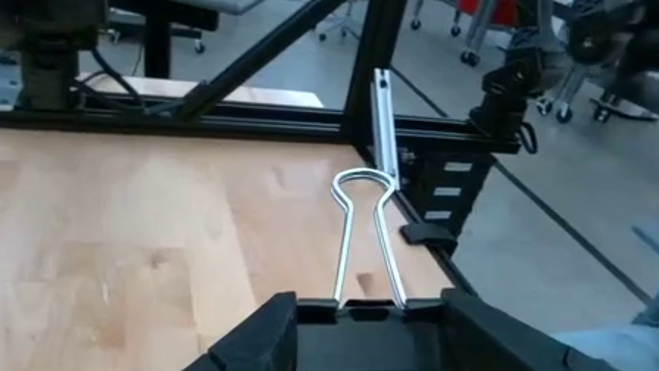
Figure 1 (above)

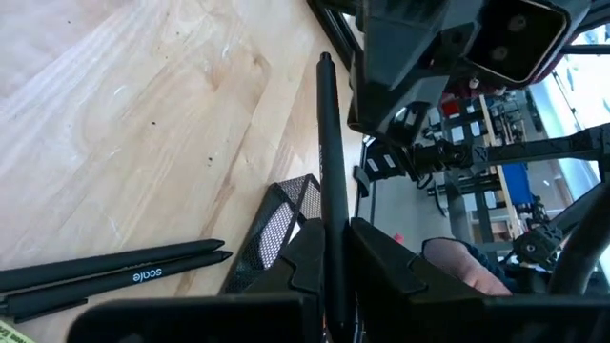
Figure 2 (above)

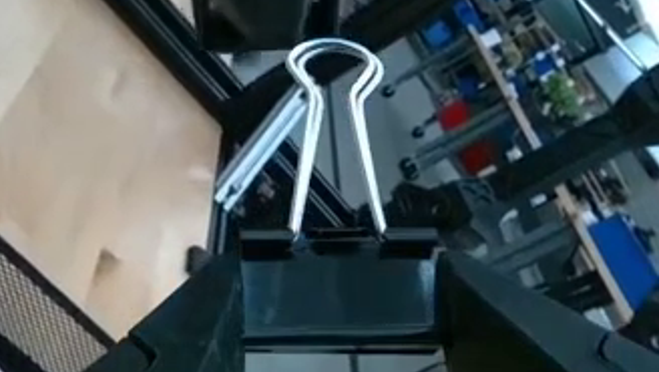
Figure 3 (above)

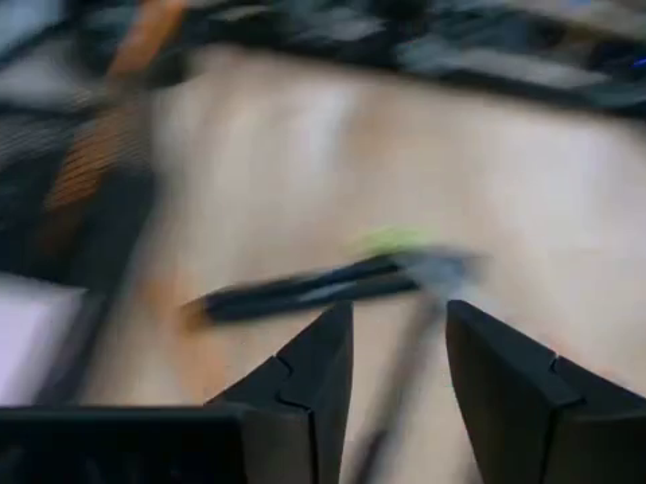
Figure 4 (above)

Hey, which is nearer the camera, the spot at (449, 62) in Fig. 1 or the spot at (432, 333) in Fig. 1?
It looks like the spot at (432, 333) in Fig. 1 is nearer.
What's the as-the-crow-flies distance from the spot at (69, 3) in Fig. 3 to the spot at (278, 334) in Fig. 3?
approx 0.49 m
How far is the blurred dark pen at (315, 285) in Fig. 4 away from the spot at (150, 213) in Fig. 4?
They're about 0.12 m apart.
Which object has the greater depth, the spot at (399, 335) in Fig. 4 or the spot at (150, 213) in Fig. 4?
The spot at (150, 213) in Fig. 4 is farther.
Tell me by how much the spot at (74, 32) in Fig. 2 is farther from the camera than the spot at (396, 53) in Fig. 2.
0.06 m.
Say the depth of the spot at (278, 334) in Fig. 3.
The spot at (278, 334) in Fig. 3 sits about 0.09 m away.
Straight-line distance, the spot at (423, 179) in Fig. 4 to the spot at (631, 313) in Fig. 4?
Around 0.19 m, point to point.
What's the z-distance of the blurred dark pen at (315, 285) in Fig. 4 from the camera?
Estimated at 0.25 m.
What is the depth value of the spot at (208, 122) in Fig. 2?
Depth: 0.27 m.
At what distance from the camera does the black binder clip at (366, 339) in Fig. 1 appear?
About 0.10 m.
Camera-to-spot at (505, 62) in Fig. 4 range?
Maybe 0.62 m.
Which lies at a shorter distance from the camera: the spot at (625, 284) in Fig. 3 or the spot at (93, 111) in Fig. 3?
The closer one is the spot at (93, 111) in Fig. 3.
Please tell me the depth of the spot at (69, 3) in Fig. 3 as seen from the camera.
Around 0.51 m.
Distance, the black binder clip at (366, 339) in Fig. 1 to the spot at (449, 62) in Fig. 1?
The distance is about 4.64 m.
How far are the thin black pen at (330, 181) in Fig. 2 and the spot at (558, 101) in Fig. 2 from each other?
About 5.83 m, straight-line.
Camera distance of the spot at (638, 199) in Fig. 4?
I'd estimate 0.42 m.
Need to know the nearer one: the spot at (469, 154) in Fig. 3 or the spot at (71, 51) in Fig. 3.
That's the spot at (71, 51) in Fig. 3.
